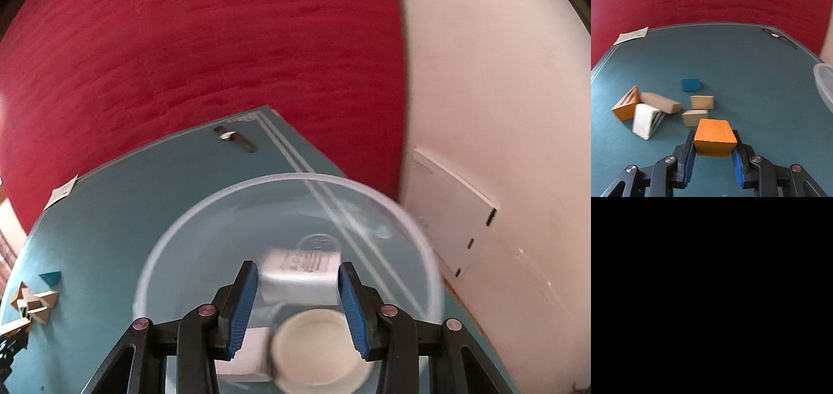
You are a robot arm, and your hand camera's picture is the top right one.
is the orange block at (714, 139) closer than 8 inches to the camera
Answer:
Yes
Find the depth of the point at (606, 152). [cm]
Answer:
13.2
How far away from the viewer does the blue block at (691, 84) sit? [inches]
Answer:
8.2
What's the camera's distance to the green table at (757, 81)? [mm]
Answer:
242
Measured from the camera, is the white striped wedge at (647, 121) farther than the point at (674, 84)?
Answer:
No
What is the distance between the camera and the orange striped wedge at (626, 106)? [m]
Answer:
0.156
